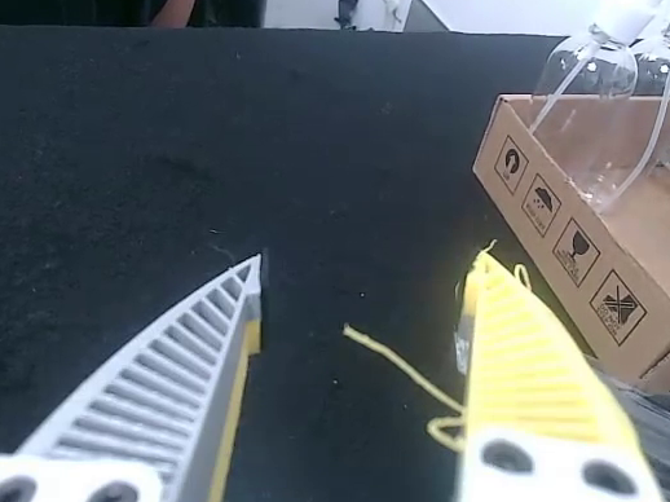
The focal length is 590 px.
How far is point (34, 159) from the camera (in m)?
0.319
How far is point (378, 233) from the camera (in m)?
0.313
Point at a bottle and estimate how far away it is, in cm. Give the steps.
Location: (591, 62)
Edge pixels: (563, 41), (636, 71)
Size in the image = sqrt((636 - 563)^2 + (71 - 41)^2) = 79 px
Physical size: about 3.8 cm
Distance = focal length * physical size / size in the image = 590 * 3.8 / 79 = 28.4 cm
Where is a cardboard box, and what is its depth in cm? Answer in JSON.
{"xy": [643, 274], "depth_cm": 22.9}
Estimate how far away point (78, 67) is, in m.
0.399
